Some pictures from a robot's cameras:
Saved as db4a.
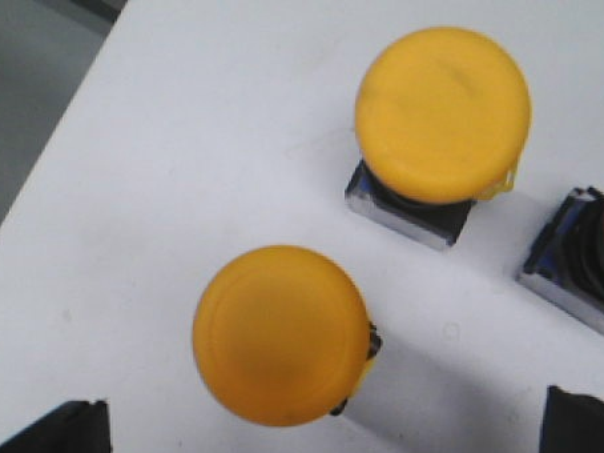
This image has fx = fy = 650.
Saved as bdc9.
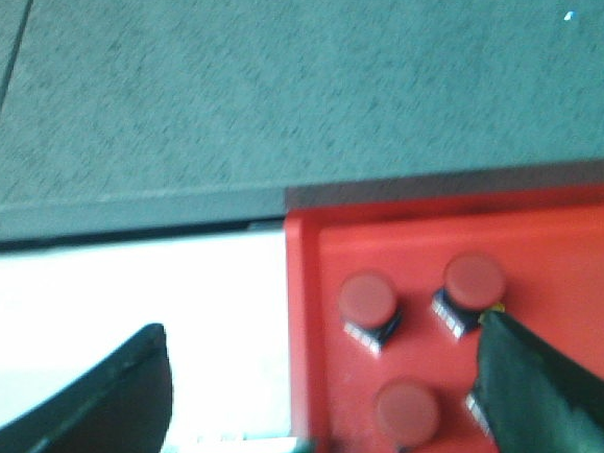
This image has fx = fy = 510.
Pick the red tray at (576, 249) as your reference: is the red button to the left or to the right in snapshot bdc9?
left

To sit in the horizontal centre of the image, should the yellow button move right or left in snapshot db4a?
left

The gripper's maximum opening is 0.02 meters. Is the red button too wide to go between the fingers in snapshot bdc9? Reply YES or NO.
YES

